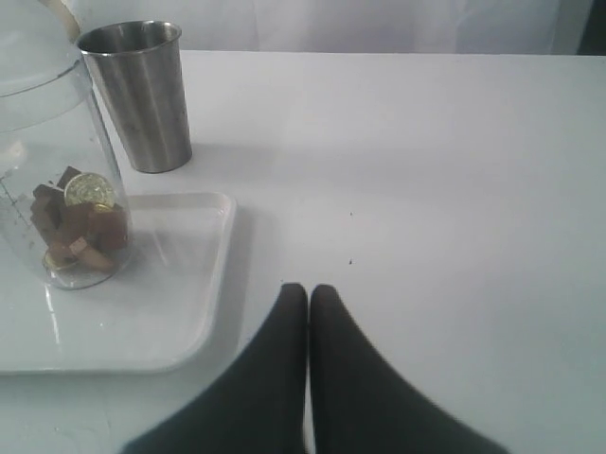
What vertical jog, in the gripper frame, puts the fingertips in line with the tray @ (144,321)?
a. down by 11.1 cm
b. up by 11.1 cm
a

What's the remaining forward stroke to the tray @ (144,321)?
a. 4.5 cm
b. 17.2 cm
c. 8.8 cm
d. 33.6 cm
b

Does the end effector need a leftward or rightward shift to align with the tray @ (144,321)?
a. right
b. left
b

